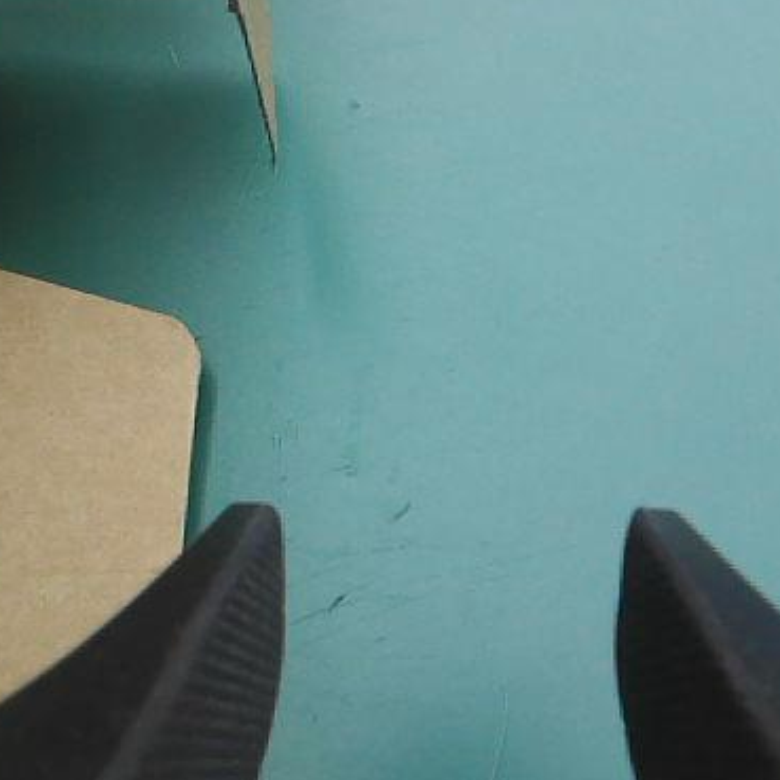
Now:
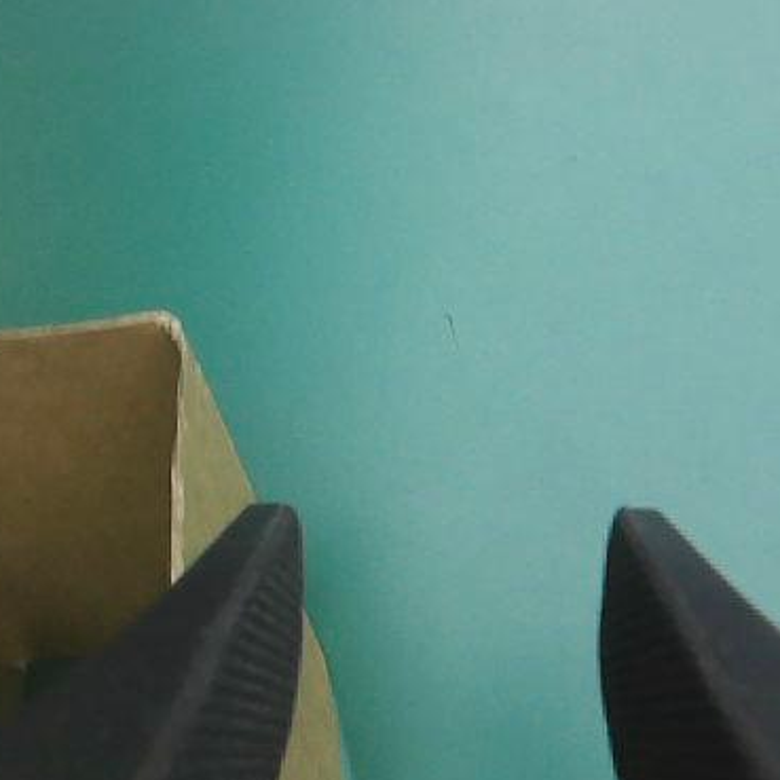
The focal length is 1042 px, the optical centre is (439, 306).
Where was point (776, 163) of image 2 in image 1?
out of view
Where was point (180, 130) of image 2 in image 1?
out of view
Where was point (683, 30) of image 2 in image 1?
out of view
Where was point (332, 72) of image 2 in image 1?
out of view
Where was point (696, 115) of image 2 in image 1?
out of view
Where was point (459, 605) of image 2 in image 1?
out of view
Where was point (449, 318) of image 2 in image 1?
out of view
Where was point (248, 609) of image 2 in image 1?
on the gripper
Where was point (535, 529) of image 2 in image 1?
out of view
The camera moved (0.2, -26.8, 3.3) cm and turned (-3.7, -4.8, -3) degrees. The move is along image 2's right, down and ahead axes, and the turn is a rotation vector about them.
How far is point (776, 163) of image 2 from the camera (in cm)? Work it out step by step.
Match in image 1: out of view, so can't triangulate
Depth by eye ≈ 43.0 cm
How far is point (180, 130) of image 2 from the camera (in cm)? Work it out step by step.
Match in image 1: out of view, so can't triangulate
Depth by eye ≈ 45.8 cm
